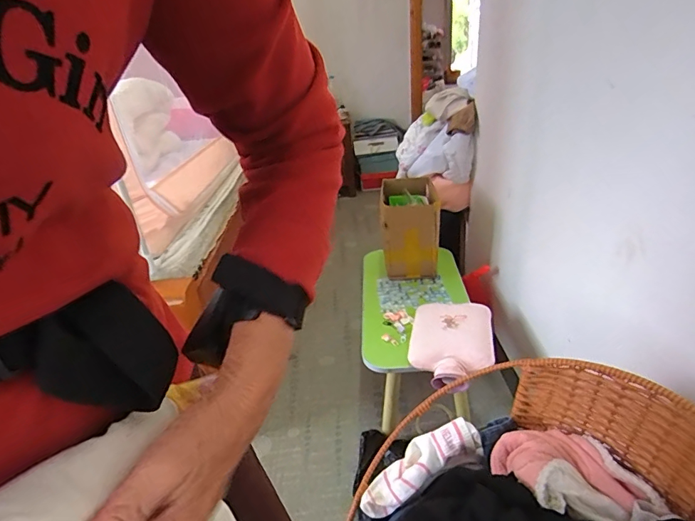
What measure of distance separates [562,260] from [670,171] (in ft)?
1.331

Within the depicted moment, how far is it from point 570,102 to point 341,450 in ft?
3.105

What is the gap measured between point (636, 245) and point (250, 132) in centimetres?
59.8

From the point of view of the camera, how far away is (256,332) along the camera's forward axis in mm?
283

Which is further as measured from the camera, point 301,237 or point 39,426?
point 301,237

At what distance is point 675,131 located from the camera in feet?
1.381

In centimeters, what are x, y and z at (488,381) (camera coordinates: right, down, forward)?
(41.1, 35.3, 124.8)

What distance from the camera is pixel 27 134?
0.157 meters

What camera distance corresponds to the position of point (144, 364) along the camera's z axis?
259mm

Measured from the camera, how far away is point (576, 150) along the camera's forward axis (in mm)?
723

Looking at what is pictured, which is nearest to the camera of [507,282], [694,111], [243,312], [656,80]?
[243,312]

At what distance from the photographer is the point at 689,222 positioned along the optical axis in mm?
481

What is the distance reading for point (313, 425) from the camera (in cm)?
122.0

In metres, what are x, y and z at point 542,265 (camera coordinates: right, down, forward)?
(0.433, 0.012, 0.946)

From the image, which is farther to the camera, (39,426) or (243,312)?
(243,312)

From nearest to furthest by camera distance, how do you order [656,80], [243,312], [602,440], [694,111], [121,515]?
1. [121,515]
2. [243,312]
3. [694,111]
4. [656,80]
5. [602,440]

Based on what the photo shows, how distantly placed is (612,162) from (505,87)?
1.750 ft

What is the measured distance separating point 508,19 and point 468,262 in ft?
2.527

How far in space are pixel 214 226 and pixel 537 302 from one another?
0.947 m

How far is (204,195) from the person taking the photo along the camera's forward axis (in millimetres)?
1400

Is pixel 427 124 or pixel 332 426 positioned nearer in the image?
pixel 332 426

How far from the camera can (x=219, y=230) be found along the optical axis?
4.510 feet

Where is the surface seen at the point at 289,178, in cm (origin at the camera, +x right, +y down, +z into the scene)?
(-4.1, -5.9, 31.9)
